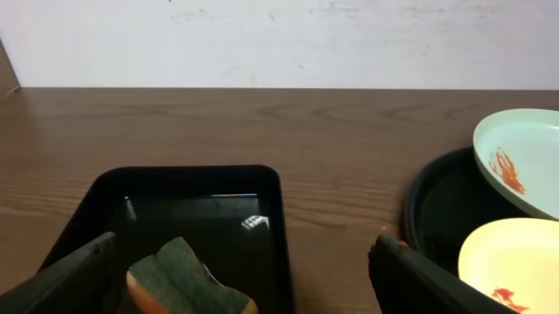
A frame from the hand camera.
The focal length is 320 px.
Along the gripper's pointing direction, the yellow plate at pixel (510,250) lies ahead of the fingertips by 12.9 cm.
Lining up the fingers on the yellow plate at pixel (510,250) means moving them 22.4 cm to the right and 13.2 cm down.
